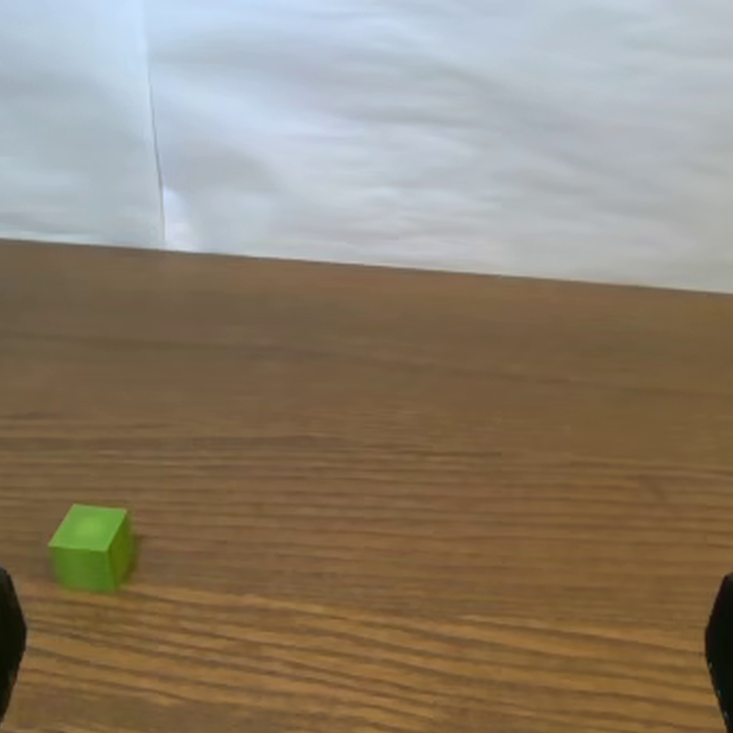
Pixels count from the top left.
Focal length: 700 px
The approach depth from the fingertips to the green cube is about 160 mm.
